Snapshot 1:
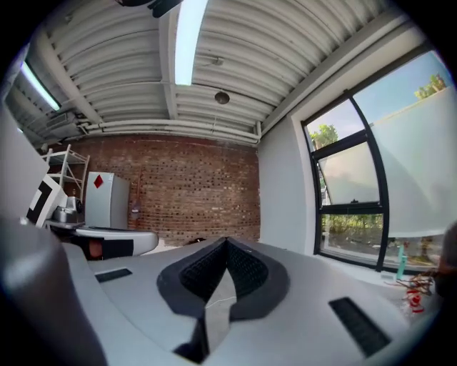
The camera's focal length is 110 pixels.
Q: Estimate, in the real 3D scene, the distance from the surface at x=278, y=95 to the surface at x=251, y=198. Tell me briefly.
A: Looks like 2.01 m.
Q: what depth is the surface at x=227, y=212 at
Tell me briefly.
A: Depth: 2.06 m.
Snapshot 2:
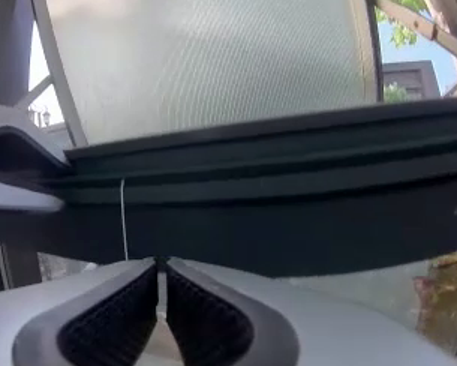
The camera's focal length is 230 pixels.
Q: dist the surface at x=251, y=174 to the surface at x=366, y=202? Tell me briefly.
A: About 0.09 m apart.
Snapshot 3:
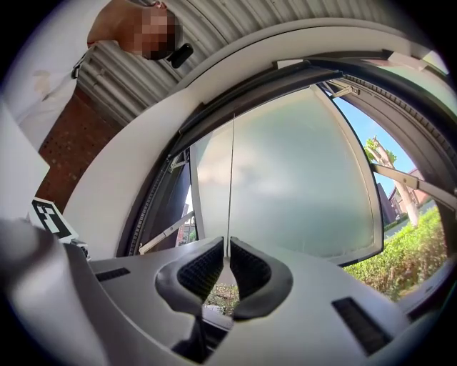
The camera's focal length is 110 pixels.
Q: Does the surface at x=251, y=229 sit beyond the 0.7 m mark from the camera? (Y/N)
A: N
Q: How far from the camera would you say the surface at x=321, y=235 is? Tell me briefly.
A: Around 0.28 m.
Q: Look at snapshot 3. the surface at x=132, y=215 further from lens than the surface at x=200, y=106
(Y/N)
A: N
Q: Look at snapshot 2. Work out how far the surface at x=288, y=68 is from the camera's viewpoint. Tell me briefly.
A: Roughly 0.47 m.
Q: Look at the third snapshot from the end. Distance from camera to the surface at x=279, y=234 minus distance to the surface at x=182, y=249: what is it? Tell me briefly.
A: 1.58 m, approximately.
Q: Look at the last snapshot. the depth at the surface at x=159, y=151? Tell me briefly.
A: Maybe 0.56 m.
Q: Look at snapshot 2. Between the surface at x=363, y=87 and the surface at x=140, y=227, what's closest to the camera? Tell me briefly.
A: The surface at x=140, y=227.
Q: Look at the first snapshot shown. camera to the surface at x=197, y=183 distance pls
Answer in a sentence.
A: I'd say 2.00 m.
